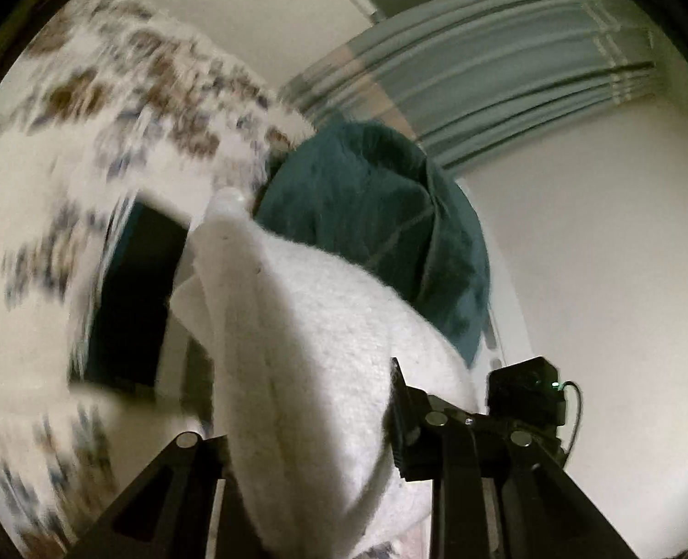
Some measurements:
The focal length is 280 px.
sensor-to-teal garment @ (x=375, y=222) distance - 25.0 inches
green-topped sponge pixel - not in view
